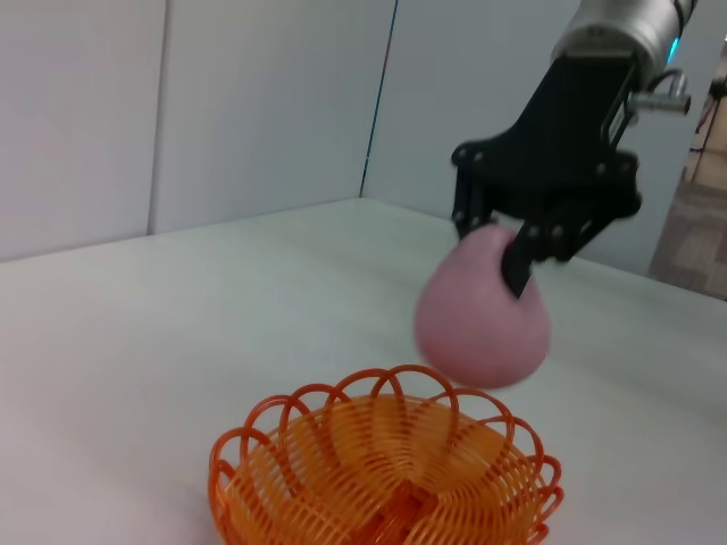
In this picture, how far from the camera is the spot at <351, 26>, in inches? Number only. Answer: 31.9
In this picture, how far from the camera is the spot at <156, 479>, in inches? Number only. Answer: 12.3
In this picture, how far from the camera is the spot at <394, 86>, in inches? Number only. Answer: 35.9
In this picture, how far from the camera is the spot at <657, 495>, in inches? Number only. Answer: 14.7
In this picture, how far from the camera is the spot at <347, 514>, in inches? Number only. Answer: 11.7
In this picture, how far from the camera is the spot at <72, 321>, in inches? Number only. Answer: 17.5
